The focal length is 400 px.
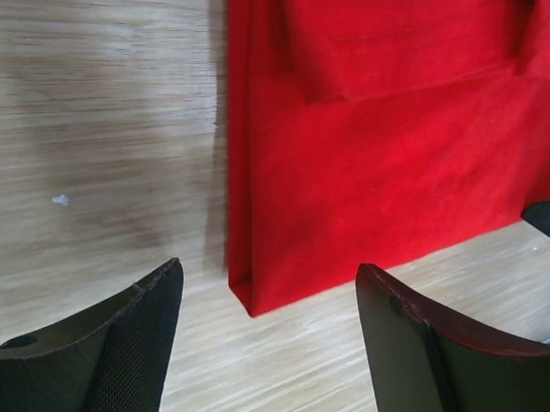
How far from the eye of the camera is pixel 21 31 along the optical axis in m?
0.11

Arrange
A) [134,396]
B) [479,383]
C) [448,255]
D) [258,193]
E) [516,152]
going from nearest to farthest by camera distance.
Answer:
[479,383]
[134,396]
[258,193]
[516,152]
[448,255]

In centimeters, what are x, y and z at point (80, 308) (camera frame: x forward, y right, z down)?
(14.9, -7.4, 3.9)

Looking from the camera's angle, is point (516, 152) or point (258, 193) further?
point (516, 152)

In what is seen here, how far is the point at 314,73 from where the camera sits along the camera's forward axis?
12.8 centimetres

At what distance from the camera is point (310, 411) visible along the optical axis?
26.1 cm

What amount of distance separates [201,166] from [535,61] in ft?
0.49

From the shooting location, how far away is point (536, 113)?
0.725ft

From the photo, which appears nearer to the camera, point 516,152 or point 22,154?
point 22,154

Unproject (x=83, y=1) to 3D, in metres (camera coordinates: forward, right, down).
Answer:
(0.113, -0.054, -0.058)

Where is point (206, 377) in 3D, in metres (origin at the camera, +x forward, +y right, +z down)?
(0.197, -0.035, 0.087)

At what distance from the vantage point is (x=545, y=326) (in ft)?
1.45

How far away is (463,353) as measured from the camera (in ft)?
0.21

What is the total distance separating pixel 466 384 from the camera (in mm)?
64

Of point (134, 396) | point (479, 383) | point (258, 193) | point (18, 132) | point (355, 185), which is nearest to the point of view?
point (479, 383)

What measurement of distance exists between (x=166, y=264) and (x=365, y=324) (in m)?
0.07

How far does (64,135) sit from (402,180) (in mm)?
140

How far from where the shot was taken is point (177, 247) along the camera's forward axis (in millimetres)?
159

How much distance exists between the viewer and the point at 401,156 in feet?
0.59

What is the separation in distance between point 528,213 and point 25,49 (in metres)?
0.27

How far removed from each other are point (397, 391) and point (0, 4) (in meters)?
0.14

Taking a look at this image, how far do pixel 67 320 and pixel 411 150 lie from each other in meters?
0.15

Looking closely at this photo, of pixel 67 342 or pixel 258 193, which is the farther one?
pixel 258 193
